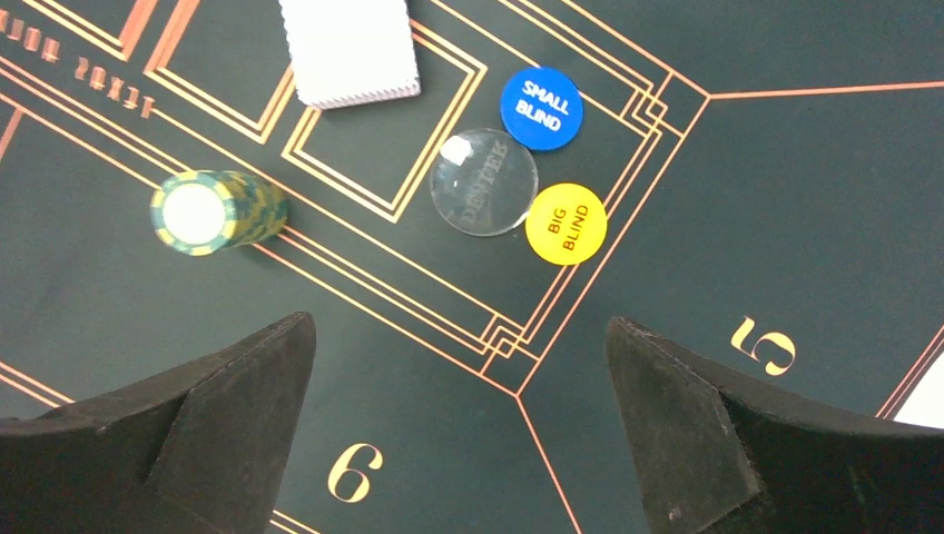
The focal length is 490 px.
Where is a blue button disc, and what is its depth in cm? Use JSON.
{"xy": [542, 102], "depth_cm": 27.9}
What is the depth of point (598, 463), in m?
0.317
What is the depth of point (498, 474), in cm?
31.7
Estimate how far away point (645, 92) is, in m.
0.286
